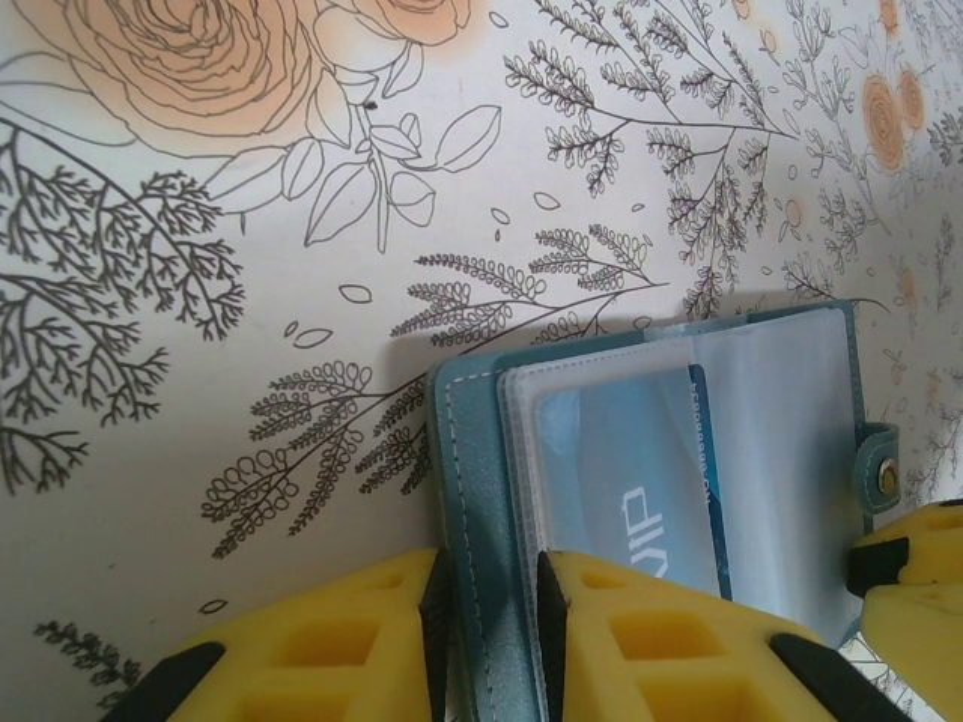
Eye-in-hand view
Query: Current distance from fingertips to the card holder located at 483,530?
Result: My estimate: 0.8 cm.
